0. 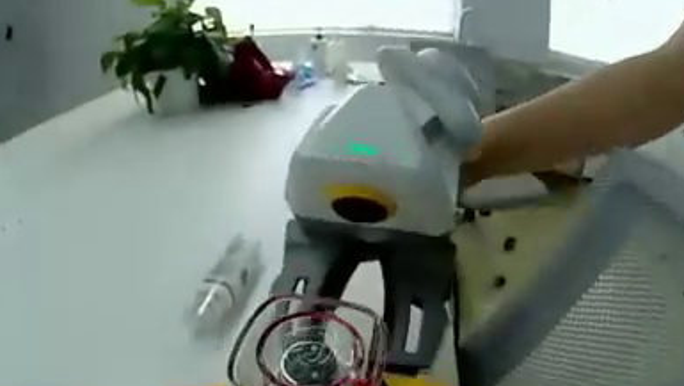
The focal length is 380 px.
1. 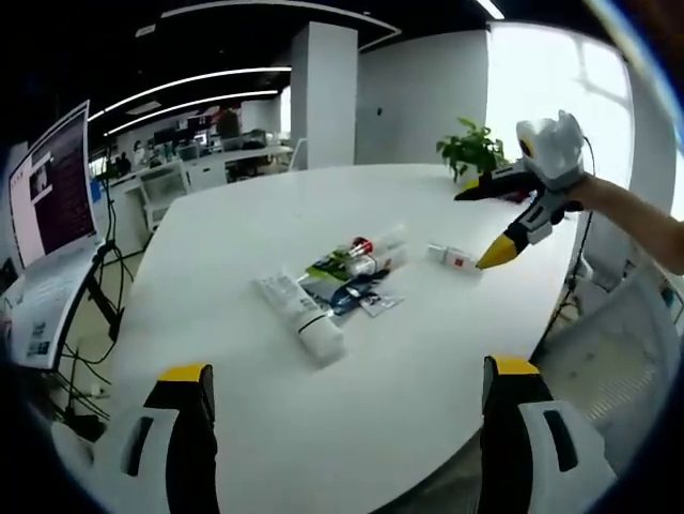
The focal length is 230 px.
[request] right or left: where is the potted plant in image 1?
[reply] right
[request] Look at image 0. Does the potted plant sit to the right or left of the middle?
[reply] left
